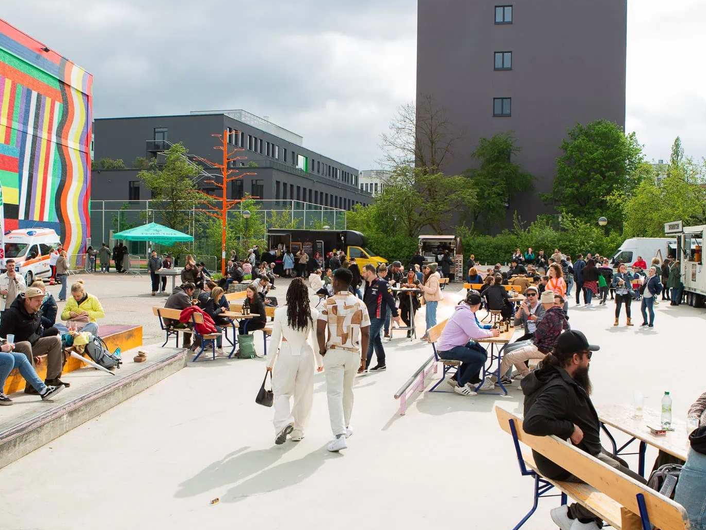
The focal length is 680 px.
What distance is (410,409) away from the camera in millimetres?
8097

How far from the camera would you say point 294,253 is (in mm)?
35740

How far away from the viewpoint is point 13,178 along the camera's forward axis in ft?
91.9

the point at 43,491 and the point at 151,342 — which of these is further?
the point at 151,342

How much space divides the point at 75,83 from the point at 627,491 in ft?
115

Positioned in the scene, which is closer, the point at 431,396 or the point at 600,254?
the point at 431,396

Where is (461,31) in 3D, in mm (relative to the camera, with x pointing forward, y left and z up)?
(44571, -7062, 15208)

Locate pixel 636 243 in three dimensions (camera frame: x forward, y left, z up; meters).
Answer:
(31.33, -13.07, 1.01)

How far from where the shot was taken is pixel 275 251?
36.7 m

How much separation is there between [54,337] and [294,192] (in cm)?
5592

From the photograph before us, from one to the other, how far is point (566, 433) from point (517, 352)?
16.1 feet

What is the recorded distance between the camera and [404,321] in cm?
1612

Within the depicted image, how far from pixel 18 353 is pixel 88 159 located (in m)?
30.4

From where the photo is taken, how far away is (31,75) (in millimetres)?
29367

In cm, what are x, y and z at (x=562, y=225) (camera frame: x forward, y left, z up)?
(4117, -1272, 239)

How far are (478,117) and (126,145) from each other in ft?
113

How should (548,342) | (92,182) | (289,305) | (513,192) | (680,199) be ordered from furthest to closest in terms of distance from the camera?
(92,182), (513,192), (680,199), (548,342), (289,305)

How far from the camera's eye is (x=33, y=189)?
2984cm

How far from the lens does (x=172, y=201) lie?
138ft

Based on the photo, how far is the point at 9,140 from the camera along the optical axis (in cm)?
2765

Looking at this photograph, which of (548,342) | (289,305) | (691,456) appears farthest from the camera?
(548,342)

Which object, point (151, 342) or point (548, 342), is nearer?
point (548, 342)

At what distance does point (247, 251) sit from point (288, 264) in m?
3.28
